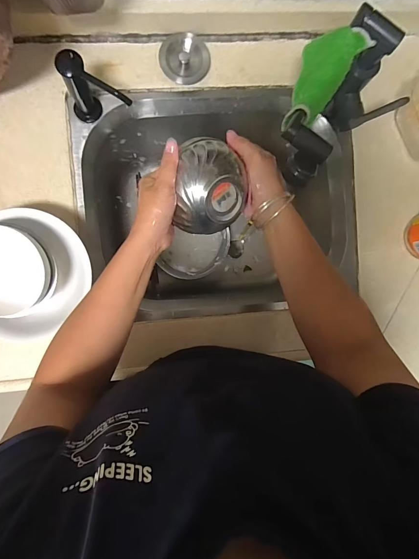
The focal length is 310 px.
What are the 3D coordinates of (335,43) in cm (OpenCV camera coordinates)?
(15.9, -29.9, 41.7)

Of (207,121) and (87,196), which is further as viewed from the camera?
(207,121)

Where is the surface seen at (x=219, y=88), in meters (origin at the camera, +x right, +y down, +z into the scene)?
(0.017, -0.338, 0.572)

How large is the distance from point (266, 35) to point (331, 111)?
183mm

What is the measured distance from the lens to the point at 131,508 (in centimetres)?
17.0

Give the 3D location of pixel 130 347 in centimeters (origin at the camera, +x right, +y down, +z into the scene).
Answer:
(-12.7, 11.1, 48.3)

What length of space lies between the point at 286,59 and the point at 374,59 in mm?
167

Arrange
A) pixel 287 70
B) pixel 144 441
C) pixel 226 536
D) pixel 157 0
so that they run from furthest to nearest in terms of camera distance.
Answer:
pixel 287 70 > pixel 157 0 > pixel 144 441 > pixel 226 536

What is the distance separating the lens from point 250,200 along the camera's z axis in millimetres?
422

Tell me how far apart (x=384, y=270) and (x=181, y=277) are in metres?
0.412

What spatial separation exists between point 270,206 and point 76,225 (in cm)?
33.4

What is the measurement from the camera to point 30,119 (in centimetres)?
52.9

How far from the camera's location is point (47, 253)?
43.6 cm

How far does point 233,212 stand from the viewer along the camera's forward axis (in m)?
0.405

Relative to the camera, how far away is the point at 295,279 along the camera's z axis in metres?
0.390

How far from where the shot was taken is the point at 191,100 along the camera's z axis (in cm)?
57.5

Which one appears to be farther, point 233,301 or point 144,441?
point 233,301

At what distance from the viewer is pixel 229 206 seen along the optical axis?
0.396 m

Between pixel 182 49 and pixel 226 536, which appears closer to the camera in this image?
pixel 226 536

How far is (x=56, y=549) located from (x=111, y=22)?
690mm

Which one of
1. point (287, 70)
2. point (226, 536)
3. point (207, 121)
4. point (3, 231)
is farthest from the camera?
point (207, 121)

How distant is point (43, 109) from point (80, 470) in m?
0.569

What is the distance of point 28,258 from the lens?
47.6cm
